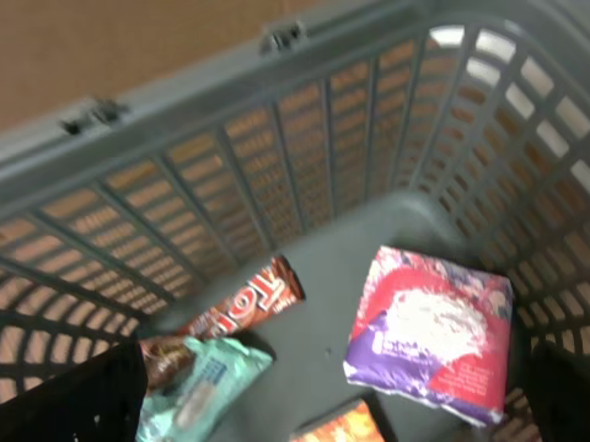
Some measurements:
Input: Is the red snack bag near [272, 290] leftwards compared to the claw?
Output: yep
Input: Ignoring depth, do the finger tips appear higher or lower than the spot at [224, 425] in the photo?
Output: The finger tips are higher in the photo.
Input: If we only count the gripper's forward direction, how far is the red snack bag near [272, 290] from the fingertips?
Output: 25.7 centimetres forward.
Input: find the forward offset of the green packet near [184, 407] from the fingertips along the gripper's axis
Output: About 16.4 centimetres, forward only.
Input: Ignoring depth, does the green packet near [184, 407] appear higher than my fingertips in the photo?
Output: Nope.
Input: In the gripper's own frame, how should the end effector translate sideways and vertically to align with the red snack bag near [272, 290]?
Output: Move 6.3 centimetres to the left and 16.4 centimetres down.
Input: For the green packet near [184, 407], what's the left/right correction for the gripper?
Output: Approximately 12.8 centimetres to the left.
